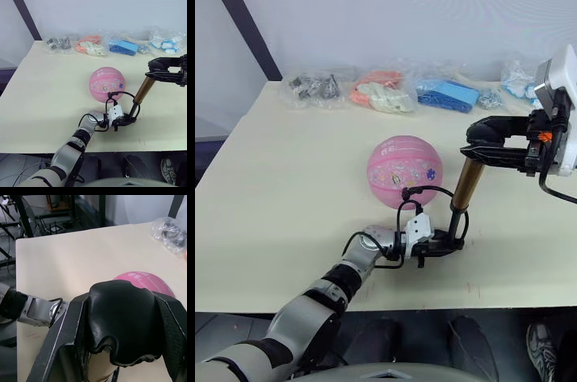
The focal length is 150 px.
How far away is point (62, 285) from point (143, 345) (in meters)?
0.489

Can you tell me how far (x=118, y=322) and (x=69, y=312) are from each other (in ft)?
0.073

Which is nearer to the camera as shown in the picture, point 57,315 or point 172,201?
point 57,315

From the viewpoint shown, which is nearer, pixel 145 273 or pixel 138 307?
pixel 138 307

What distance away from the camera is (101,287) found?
0.081 metres

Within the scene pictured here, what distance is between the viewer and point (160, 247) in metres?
0.700

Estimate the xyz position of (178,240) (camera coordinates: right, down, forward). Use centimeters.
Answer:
(38.6, -22.0, 65.4)

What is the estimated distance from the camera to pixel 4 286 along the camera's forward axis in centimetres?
33.0

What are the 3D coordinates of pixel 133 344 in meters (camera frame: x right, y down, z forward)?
(0.017, 0.024, 0.063)

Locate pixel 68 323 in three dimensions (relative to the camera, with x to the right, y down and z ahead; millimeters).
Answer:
(-10, 15, 64)

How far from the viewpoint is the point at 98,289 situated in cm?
8.1

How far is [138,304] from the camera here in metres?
0.072

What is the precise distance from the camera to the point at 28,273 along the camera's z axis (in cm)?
58.4

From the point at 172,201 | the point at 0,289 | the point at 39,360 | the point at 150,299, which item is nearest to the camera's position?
the point at 39,360

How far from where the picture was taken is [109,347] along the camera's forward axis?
2.58 inches

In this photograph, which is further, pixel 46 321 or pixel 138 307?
pixel 46 321

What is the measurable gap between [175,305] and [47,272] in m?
0.561

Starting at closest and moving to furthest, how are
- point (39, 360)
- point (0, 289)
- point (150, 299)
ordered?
point (39, 360) < point (150, 299) < point (0, 289)

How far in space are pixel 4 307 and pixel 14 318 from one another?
32 millimetres

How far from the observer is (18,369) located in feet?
1.136

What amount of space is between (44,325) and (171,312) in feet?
1.122

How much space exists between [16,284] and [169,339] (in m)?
0.563

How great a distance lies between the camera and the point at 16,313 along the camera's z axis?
325 millimetres
